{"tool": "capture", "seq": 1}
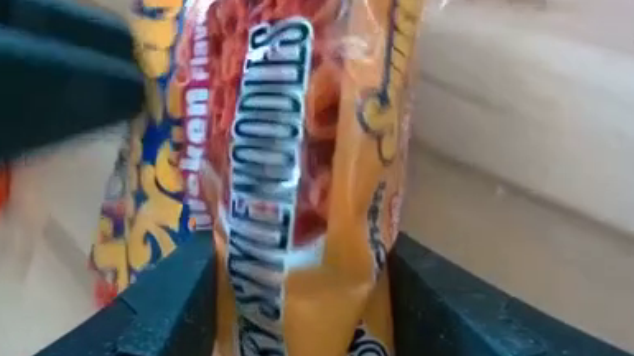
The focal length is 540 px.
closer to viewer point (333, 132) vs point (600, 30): point (333, 132)
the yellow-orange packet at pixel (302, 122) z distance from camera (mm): 81
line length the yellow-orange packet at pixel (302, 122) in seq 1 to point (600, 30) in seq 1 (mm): 80
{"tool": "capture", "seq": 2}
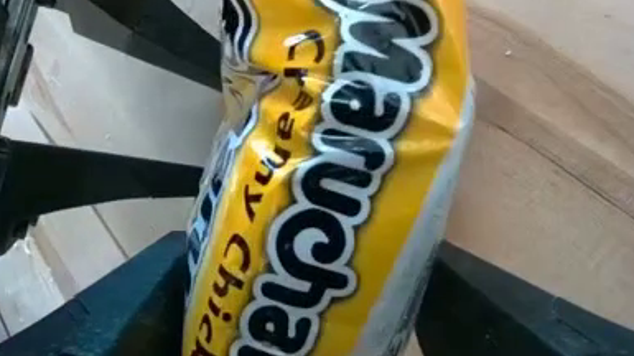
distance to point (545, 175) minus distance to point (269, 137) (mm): 60
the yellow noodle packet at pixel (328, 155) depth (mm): 69
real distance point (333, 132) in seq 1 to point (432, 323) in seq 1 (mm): 33
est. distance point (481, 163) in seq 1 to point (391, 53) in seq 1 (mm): 62
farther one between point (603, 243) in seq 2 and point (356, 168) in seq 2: point (603, 243) in seq 2
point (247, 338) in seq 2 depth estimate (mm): 73
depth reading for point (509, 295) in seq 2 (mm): 80
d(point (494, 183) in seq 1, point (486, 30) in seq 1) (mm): 38
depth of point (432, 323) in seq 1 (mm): 84
